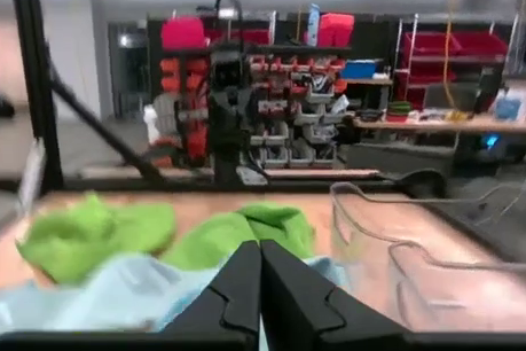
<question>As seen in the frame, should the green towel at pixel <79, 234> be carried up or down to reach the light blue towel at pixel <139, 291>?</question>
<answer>down</answer>
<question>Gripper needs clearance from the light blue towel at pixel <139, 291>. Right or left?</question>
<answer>right</answer>
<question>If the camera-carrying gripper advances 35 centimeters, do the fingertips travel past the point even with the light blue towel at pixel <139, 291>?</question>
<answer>yes</answer>
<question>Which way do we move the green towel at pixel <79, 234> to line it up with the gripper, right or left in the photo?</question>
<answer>right</answer>
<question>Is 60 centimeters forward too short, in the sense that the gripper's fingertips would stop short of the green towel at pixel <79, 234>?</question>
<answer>no</answer>
